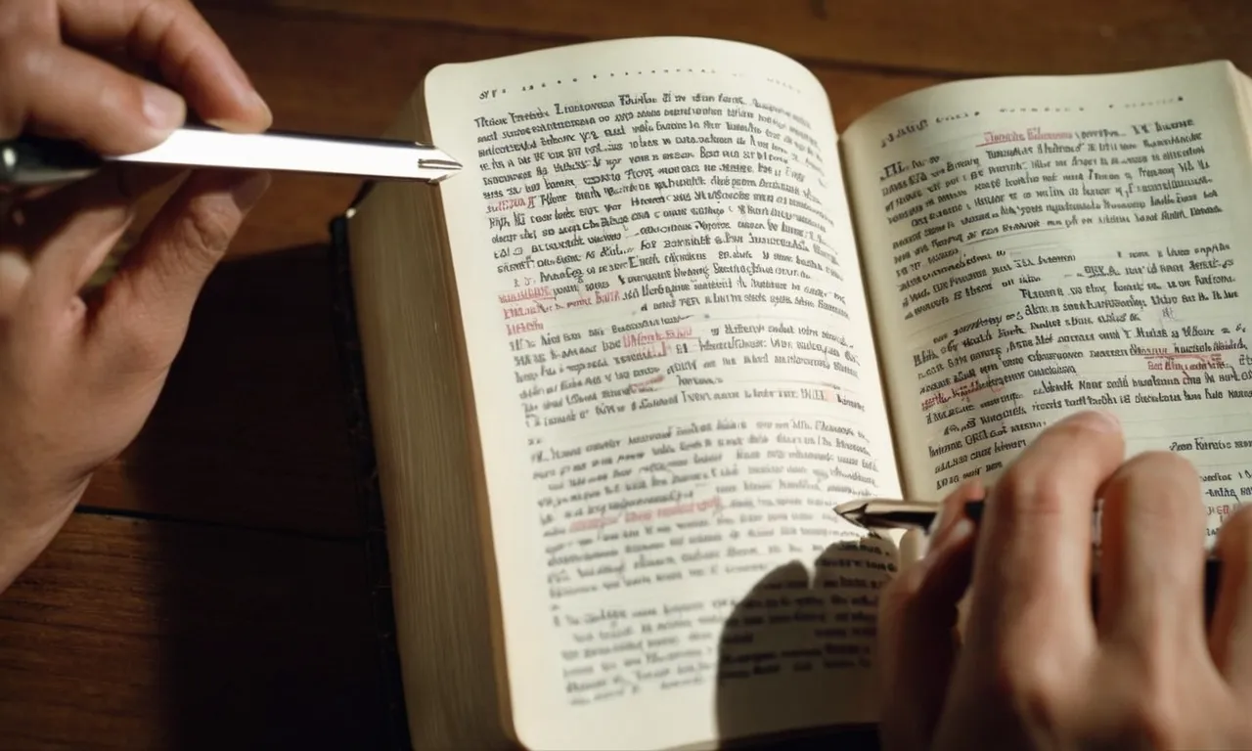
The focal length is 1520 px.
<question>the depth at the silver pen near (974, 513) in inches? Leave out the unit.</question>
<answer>16.8</answer>
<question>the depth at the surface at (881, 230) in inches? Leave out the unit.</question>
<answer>20.6</answer>
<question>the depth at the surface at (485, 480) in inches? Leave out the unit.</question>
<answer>17.7</answer>
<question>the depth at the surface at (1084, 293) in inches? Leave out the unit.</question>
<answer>19.7</answer>
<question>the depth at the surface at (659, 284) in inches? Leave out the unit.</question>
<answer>18.5</answer>
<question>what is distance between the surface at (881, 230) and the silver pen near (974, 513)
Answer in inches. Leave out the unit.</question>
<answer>5.2</answer>
